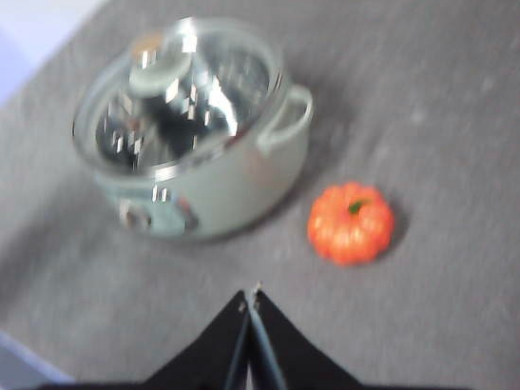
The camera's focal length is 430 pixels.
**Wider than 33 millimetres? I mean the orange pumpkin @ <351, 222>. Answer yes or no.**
yes

